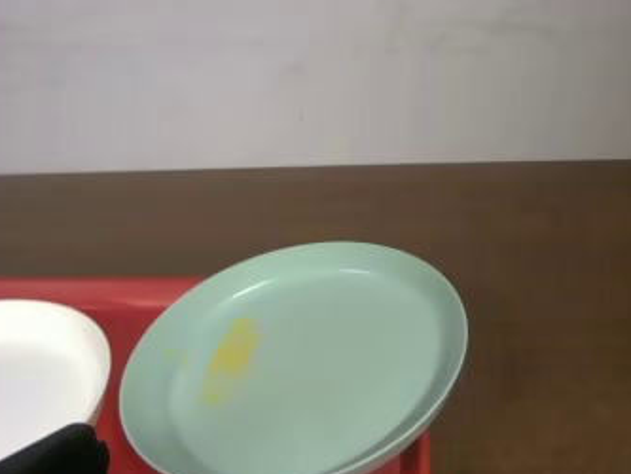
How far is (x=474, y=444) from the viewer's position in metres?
0.303

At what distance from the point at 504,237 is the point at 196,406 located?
0.271 metres

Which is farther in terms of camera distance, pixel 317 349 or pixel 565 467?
pixel 317 349

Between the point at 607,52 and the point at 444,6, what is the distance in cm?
16.2

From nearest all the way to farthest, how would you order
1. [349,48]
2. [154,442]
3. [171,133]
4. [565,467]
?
1. [565,467]
2. [154,442]
3. [349,48]
4. [171,133]

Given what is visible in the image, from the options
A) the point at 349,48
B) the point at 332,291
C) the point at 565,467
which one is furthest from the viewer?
the point at 349,48

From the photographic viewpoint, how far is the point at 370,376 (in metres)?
0.335

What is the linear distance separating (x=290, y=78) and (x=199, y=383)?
34.1 cm

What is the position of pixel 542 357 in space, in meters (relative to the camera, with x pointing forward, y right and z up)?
(0.354, 0.136, -0.072)

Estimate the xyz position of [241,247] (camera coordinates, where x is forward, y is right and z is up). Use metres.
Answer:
(0.502, -0.056, -0.008)

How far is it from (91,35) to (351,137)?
0.259m

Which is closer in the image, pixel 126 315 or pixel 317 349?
pixel 317 349

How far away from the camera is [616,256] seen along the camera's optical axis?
1.440 ft

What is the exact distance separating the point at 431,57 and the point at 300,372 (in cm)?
35.2

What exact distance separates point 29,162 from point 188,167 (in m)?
0.163

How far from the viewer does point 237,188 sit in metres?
0.601

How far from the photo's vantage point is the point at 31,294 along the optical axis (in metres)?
0.451

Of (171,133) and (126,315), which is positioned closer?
(126,315)

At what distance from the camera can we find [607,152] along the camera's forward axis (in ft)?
1.968

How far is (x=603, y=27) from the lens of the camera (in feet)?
1.775

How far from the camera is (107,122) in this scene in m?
0.640

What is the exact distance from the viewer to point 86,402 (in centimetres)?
35.0

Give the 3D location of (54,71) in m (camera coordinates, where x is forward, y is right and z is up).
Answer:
(0.621, -0.246, 0.159)
